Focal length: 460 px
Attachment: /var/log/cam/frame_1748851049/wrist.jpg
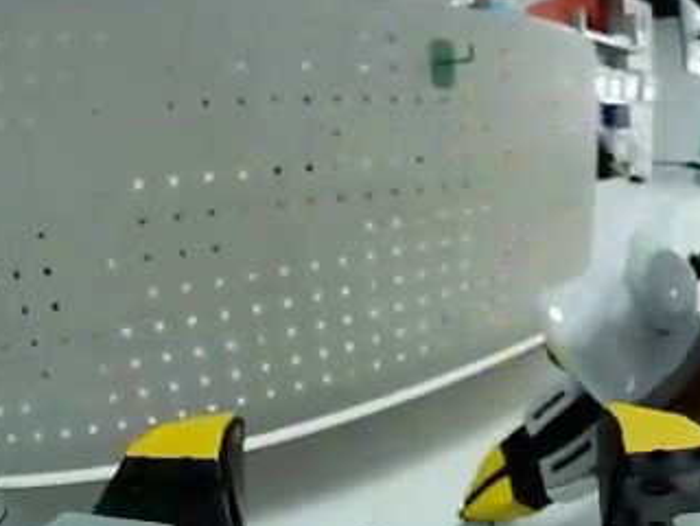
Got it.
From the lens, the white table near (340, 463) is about thirty-six centimetres away.
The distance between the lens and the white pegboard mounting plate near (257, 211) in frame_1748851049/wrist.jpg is thirty-four centimetres.
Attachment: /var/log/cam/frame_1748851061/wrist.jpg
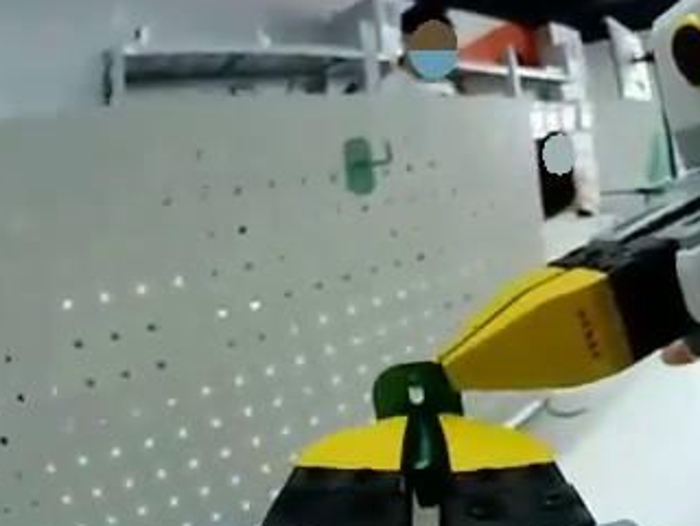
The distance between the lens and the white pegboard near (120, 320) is twenty-seven centimetres.
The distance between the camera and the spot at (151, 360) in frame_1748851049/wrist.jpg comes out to thirty-three centimetres.
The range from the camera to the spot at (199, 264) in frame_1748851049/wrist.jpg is thirty-three centimetres.
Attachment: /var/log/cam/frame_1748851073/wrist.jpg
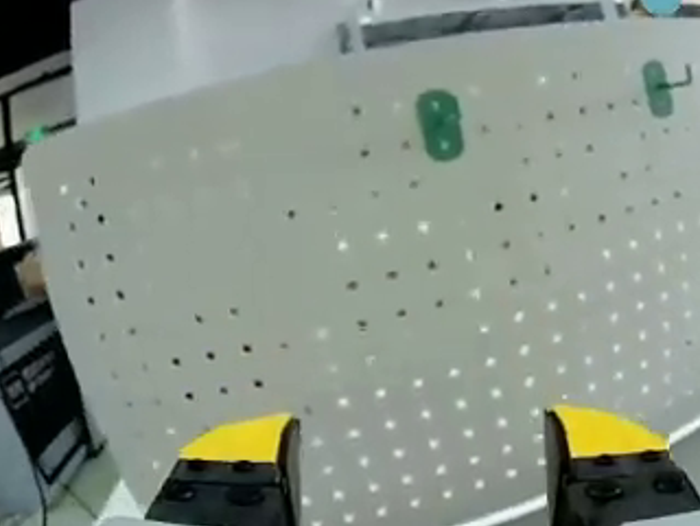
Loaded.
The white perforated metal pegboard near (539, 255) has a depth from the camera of thirty centimetres.
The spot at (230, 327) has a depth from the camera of thirty centimetres.
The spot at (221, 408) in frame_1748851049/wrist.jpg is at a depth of thirty-six centimetres.
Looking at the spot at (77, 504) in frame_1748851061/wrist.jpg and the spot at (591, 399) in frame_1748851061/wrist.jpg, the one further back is the spot at (591, 399) in frame_1748851061/wrist.jpg.
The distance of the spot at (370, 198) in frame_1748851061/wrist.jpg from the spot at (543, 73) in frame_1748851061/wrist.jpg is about four hundred eleven centimetres.
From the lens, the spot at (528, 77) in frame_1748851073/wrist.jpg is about twenty-seven centimetres away.
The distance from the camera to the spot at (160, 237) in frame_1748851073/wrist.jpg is twenty-eight centimetres.
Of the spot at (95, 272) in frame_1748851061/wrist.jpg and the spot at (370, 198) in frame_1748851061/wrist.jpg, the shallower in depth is the spot at (95, 272) in frame_1748851061/wrist.jpg.
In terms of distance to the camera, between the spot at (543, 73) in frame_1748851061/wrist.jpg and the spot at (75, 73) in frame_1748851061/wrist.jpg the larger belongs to the spot at (543, 73) in frame_1748851061/wrist.jpg.
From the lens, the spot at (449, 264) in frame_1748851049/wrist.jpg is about forty-three centimetres away.
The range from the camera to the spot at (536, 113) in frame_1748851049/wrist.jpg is forty-four centimetres.
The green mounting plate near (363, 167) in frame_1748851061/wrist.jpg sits thirty-six centimetres from the camera.
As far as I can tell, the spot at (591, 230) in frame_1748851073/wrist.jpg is twenty-nine centimetres from the camera.
